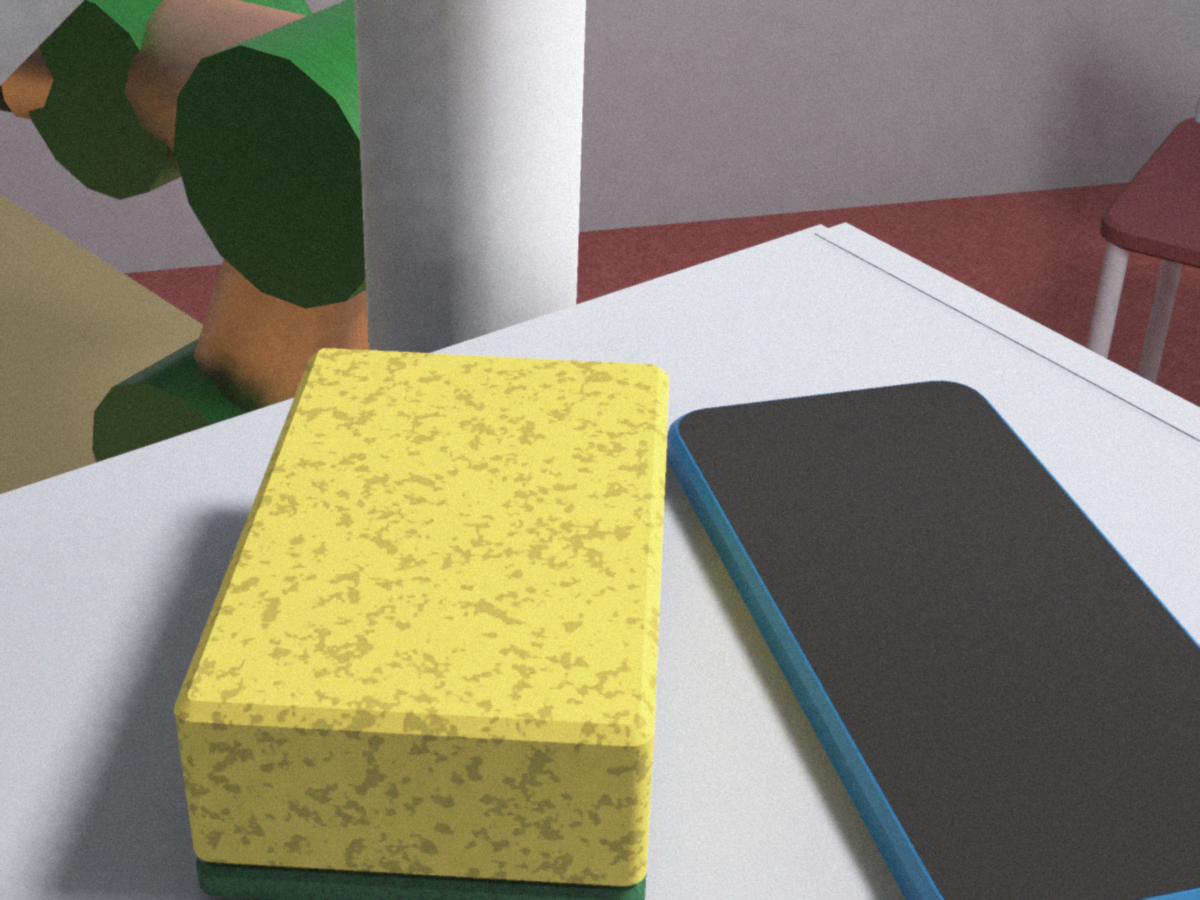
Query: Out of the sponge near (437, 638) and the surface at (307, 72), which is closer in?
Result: the sponge near (437, 638)
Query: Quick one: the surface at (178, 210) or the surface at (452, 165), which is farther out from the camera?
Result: the surface at (178, 210)
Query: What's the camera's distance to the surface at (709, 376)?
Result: approx. 0.383m
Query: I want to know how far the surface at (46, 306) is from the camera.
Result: approx. 1.060m
